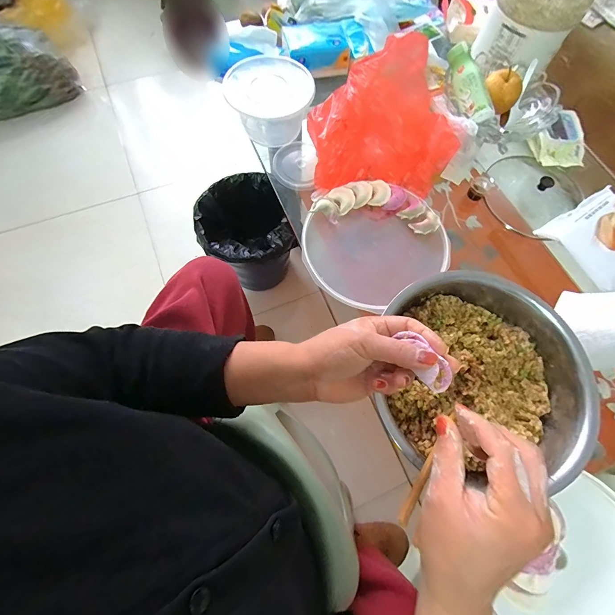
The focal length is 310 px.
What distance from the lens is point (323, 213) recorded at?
0.57 meters

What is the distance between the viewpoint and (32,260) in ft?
3.29

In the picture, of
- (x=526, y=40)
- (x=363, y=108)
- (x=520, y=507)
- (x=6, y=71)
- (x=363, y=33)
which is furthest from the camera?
(x=6, y=71)

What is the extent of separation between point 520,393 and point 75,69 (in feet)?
5.61

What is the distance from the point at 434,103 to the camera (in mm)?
608

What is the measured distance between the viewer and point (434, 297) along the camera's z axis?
1.539 ft

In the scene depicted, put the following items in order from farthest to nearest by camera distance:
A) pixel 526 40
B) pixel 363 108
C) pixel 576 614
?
1. pixel 526 40
2. pixel 363 108
3. pixel 576 614

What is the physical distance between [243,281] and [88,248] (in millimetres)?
548

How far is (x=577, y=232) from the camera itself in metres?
0.53

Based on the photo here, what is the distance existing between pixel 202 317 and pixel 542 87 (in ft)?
2.61

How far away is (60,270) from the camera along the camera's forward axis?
1.03 meters

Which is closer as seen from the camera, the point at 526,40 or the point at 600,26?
the point at 526,40

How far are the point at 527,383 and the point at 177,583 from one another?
472 mm

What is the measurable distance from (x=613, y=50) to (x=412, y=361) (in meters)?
1.27

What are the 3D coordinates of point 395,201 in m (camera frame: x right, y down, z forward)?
(0.165, -0.198, 0.582)

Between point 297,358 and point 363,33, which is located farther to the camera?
point 363,33

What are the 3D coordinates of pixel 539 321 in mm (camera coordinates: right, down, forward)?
(357, 21, 474)

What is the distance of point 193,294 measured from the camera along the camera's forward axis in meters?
0.48

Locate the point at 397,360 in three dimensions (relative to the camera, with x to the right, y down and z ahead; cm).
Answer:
(7.5, 4.4, 26.0)

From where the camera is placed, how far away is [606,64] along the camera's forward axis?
90.0 cm

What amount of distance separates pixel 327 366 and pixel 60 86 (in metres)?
1.55

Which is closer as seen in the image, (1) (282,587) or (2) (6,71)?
(1) (282,587)

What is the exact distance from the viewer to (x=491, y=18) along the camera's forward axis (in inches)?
24.69
